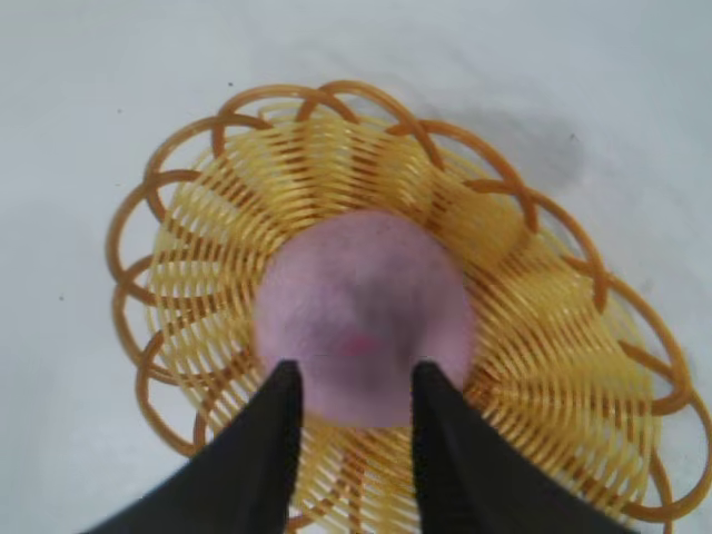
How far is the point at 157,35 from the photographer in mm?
217

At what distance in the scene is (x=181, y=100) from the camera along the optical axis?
217 mm

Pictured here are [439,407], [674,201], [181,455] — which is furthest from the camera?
[181,455]

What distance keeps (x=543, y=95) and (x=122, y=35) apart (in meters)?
0.16

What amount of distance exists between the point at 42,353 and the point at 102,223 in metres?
0.06

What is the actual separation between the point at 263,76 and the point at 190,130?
3.4cm

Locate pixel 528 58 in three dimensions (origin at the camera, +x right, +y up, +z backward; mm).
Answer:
(59, 68, -199)

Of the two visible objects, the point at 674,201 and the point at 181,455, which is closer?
the point at 674,201

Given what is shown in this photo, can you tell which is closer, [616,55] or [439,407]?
[439,407]

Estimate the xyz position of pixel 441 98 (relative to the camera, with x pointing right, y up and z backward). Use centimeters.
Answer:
(2.9, 5.5, -20.3)

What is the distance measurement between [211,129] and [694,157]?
16.7cm

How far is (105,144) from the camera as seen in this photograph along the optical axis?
224 millimetres

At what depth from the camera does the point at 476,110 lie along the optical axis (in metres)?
0.20

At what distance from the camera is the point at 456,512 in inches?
3.20

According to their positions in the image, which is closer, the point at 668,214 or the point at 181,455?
the point at 668,214

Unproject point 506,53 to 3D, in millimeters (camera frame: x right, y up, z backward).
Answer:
(51, 70, -200)

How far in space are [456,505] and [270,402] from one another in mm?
36

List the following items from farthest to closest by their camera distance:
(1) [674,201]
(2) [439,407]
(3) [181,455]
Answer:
(3) [181,455] > (1) [674,201] > (2) [439,407]

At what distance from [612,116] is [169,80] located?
16.0 cm

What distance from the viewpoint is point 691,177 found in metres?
0.19

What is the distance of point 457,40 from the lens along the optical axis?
0.658 ft

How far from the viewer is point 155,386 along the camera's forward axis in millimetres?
226

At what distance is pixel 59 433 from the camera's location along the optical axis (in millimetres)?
236
